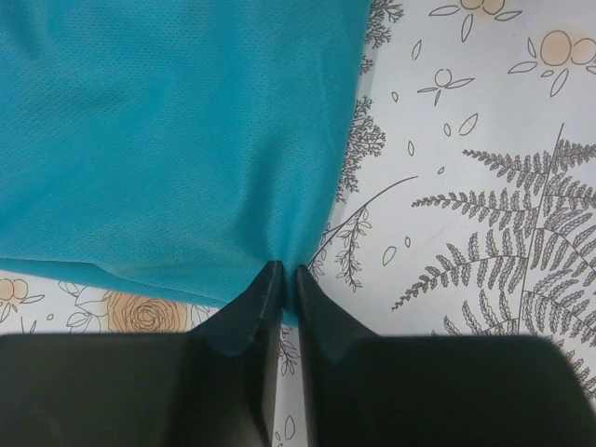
Prompt: Camera distance of the spot at 559,398?
Response: It's 0.030 m away.

Prompt: Give me the direct distance from the spot at 398,344 to the spot at 559,398.
Response: Estimated: 0.013 m.

Prompt: From this vantage point, how far off is the spot at 398,344?
Response: It's about 0.033 m away.

Prompt: The spot at 111,127 is how far from the camera?
Response: The camera is 0.150 m from the spot at 111,127.

Prompt: How far away from the viewer does the spot at 170,82 sit?
Response: The depth is 0.145 m.

Prompt: Give me the range from the camera to the spot at 28,173.
Response: I'd say 0.156 m.

Prompt: From the viewpoint of this shot, is the spot at 154,218 under 0.3 m away?
Response: yep

Prompt: How far into the scene is the spot at 537,83, counting from the camera?
Response: 0.137 m, roughly.

